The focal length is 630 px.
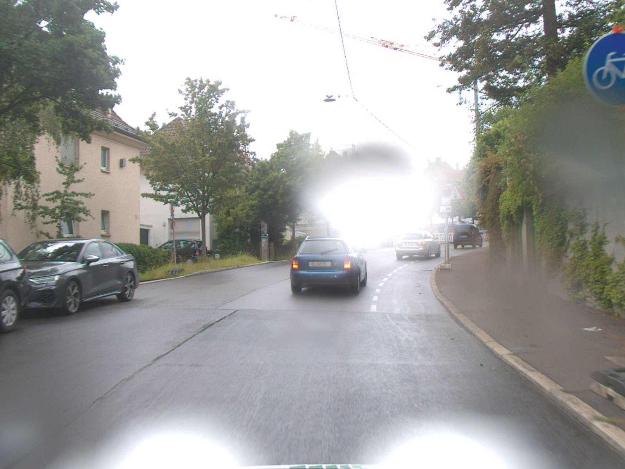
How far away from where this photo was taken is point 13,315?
9784mm

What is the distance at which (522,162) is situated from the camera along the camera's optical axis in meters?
13.2

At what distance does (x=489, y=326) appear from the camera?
969 cm

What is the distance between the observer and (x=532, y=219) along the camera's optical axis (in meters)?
17.1

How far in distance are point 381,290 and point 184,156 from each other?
49.1 ft

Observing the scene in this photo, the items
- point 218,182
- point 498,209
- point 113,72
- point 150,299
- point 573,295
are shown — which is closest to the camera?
point 573,295

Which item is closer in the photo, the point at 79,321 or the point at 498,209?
the point at 79,321

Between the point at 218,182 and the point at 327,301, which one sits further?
the point at 218,182

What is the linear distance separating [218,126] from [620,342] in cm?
2155

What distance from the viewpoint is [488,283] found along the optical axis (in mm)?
17505

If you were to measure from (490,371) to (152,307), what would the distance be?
774cm

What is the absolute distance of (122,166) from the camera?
31.9 m

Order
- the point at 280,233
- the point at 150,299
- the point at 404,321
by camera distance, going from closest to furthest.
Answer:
the point at 404,321, the point at 150,299, the point at 280,233

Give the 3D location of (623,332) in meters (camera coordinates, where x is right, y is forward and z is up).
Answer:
(4.25, 8.68, -1.28)

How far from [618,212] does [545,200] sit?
166 inches

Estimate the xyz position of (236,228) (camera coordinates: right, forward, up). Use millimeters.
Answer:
(-4753, 39229, 377)

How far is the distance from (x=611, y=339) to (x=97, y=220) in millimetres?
25611

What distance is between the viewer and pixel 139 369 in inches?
276

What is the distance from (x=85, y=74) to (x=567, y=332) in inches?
392

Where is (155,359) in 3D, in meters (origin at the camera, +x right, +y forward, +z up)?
(-1.89, 7.57, -1.43)

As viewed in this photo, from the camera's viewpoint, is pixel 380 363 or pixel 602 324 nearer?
pixel 380 363

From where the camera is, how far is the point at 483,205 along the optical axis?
24.8 meters

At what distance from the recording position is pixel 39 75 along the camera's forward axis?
11.6 m
